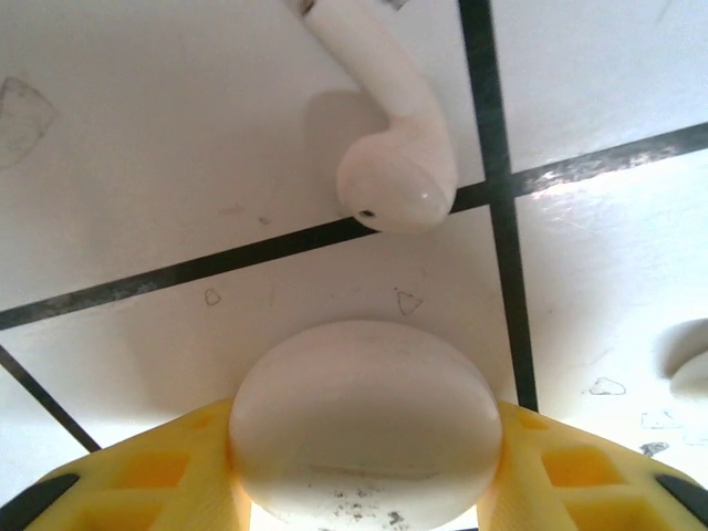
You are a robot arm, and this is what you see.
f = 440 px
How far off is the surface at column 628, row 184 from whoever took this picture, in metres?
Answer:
Somewhere near 0.065 metres.
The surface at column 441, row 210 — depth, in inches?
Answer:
Its depth is about 2.4 inches.
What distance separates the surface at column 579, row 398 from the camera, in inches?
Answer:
I'd say 3.6 inches.
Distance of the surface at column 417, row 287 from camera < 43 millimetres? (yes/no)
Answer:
no
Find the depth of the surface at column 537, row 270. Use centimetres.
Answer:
The camera is 7.4 centimetres from the surface at column 537, row 270.
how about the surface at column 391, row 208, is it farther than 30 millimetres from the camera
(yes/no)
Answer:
yes
